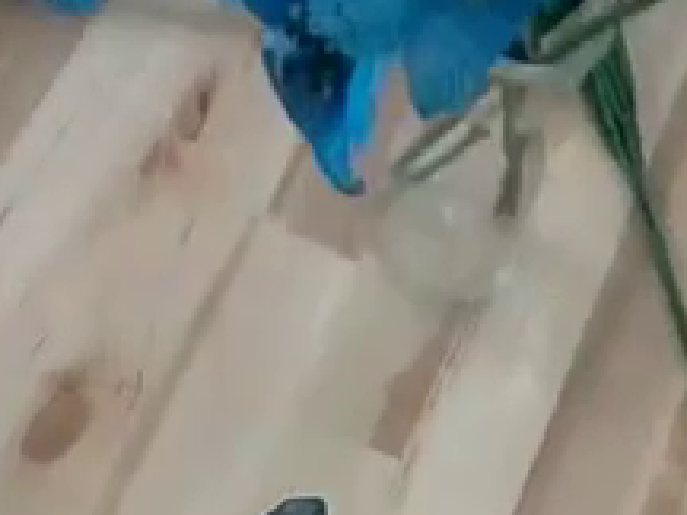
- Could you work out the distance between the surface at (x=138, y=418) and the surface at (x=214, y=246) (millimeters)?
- 69 millimeters.
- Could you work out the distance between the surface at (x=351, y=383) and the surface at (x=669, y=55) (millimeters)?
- 201 millimeters.
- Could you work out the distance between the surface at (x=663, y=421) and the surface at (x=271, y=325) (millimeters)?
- 149 millimeters.
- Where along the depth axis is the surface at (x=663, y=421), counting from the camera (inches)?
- 14.6 inches.
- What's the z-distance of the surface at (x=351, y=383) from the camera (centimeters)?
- 36.8 centimeters.
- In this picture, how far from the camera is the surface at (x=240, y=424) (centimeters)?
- 35.8 centimeters.
